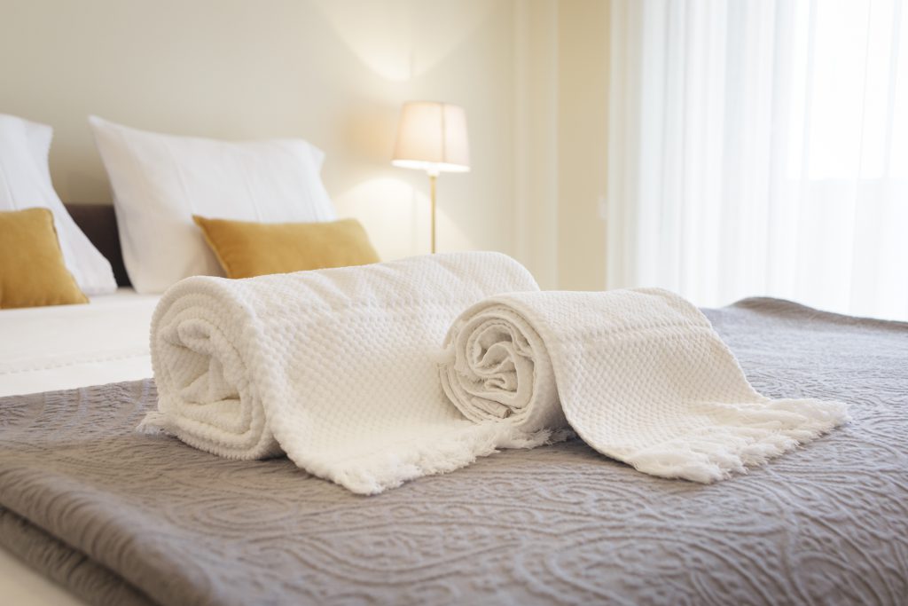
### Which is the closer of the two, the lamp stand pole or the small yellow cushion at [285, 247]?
The small yellow cushion

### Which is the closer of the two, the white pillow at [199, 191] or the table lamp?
The white pillow

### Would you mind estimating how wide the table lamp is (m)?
0.23 m

